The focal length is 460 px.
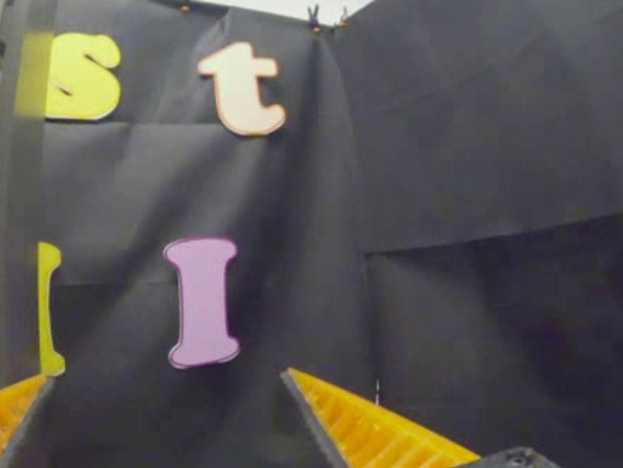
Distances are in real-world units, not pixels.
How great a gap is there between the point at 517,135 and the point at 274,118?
543mm

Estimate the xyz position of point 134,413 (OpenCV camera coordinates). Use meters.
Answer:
(-0.323, 0.416, 0.793)

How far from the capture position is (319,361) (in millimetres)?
988

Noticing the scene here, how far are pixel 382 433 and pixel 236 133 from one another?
0.922 metres

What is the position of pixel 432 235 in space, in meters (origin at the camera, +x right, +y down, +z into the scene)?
(0.260, 0.006, 0.937)

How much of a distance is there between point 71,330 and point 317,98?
823 mm

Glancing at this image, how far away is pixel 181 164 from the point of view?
88.7cm

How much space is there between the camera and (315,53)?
1.114 meters

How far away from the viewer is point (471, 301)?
2.903 feet

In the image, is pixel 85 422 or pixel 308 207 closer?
pixel 85 422

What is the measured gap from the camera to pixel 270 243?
38.48 inches

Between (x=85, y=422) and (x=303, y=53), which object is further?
(x=303, y=53)

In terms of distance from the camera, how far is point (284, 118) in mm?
1022

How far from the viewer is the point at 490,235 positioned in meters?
0.845

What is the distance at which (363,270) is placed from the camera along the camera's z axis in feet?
3.466

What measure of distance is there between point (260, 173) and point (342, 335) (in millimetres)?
451

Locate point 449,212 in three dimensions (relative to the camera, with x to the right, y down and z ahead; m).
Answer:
(0.290, -0.044, 0.908)

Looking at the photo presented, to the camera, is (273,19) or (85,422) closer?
(85,422)

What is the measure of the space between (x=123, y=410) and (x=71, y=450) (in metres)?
0.145

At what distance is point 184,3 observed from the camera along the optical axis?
3.224 feet

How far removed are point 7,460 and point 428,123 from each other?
0.970 m
